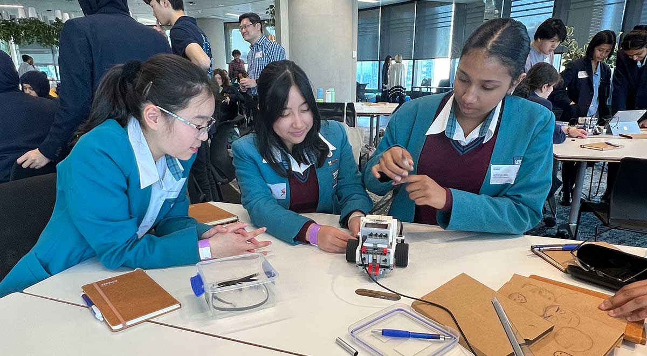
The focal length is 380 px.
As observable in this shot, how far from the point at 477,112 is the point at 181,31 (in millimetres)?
2000

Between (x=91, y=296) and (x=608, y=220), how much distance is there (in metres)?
2.62

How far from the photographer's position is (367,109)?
494cm

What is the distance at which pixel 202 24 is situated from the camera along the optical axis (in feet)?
41.7

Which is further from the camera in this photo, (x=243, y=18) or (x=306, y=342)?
(x=243, y=18)

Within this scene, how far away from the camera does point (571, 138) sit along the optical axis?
3.10 m

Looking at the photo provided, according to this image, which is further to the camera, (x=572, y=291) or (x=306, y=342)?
(x=572, y=291)

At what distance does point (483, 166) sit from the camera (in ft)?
4.12

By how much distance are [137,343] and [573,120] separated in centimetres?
424

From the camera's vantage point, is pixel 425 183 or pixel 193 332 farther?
pixel 425 183

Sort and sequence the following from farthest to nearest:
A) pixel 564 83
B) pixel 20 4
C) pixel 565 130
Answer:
pixel 20 4
pixel 564 83
pixel 565 130

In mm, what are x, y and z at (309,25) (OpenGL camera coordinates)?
(-226, 2409, -5949)

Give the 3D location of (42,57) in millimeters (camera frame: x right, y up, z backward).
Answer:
(-8282, 3534, -11078)

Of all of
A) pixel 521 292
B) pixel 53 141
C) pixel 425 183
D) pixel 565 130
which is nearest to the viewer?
pixel 521 292

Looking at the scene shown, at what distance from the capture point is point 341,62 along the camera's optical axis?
6.16 m

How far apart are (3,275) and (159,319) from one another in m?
0.68

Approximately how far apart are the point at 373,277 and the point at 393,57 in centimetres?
1026

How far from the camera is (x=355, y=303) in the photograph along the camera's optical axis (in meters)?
0.85

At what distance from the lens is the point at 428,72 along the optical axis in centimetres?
1004

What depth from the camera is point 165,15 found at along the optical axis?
7.95 feet

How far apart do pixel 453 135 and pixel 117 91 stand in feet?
3.45

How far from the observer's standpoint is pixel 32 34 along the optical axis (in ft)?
22.8

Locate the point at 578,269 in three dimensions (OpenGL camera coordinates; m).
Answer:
(0.64, -0.23, -0.94)
